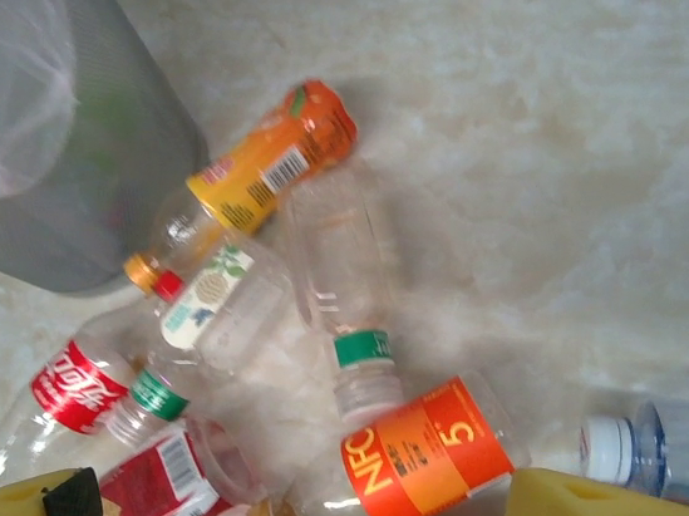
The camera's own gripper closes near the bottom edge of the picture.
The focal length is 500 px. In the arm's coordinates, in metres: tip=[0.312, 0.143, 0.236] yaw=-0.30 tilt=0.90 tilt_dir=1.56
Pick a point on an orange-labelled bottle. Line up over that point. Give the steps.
Orange-labelled bottle: pixel (433, 458)
Going straight down, the gripper lands at: (417, 504)
Offset right in the picture: about 0.010 m
Offset up in the picture: about 0.021 m
Picture right, in the arm's axes = (cos(yaw), sin(yaw)) = (cos(-0.30), sin(-0.30)) = (0.955, -0.296)
Picture up, in the arm's axes = (-sin(yaw), cos(yaw)) = (0.296, 0.955)
Move = offset right * picture right + offset up * picture up = 0.010 * (0.955, -0.296) + 0.021 * (0.296, 0.955) = (0.016, 0.017) m
New position = tip + move = (0.312, 0.143) + (0.016, 0.017) = (0.328, 0.160) m
Length of the move = sqrt(0.016^2 + 0.017^2) = 0.023 m
Lined up already (within 0.02 m)? 0.023 >= 0.02, so no
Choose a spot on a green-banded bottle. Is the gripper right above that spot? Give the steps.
Green-banded bottle: pixel (331, 264)
Going straight down, the gripper lands at: (417, 504)
Offset right in the picture: about -0.053 m
Offset up in the picture: about 0.165 m
Picture right, in the arm's axes = (cos(yaw), sin(yaw)) = (cos(-0.30), sin(-0.30)) = (0.955, -0.296)
Picture up, in the arm's axes = (-sin(yaw), cos(yaw)) = (0.296, 0.955)
Move = offset right * picture right + offset up * picture up = -0.053 * (0.955, -0.296) + 0.165 * (0.296, 0.955) = (-0.002, 0.173) m
New position = tip + move = (0.312, 0.143) + (-0.002, 0.173) = (0.310, 0.316) m
Length of the move = sqrt((-0.002)^2 + 0.173^2) = 0.173 m
Lined up (within 0.02 m)? 0.173 >= 0.02, so no
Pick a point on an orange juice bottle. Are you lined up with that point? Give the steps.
Orange juice bottle: pixel (269, 163)
Going straight down, the gripper lands at: (417, 504)
Offset right in the picture: about -0.084 m
Offset up in the picture: about 0.227 m
Picture right, in the arm's axes = (cos(yaw), sin(yaw)) = (cos(-0.30), sin(-0.30)) = (0.955, -0.296)
Picture up, in the arm's axes = (-sin(yaw), cos(yaw)) = (0.296, 0.955)
Move = offset right * picture right + offset up * picture up = -0.084 * (0.955, -0.296) + 0.227 * (0.296, 0.955) = (-0.013, 0.242) m
New position = tip + move = (0.312, 0.143) + (-0.013, 0.242) = (0.299, 0.385) m
Length of the move = sqrt((-0.013)^2 + 0.242^2) = 0.242 m
Lined up (within 0.02 m)? 0.242 >= 0.02, so no
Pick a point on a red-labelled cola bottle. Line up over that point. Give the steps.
Red-labelled cola bottle: pixel (74, 383)
Going straight down, the gripper lands at: (417, 504)
Offset right in the picture: about -0.223 m
Offset up in the picture: about 0.078 m
Picture right, in the arm's axes = (cos(yaw), sin(yaw)) = (cos(-0.30), sin(-0.30)) = (0.955, -0.296)
Picture up, in the arm's axes = (-sin(yaw), cos(yaw)) = (0.296, 0.955)
Move = offset right * picture right + offset up * picture up = -0.223 * (0.955, -0.296) + 0.078 * (0.296, 0.955) = (-0.190, 0.140) m
New position = tip + move = (0.312, 0.143) + (-0.190, 0.140) = (0.122, 0.283) m
Length of the move = sqrt((-0.190)^2 + 0.140^2) = 0.236 m
Lined up already (within 0.02 m)? 0.236 >= 0.02, so no
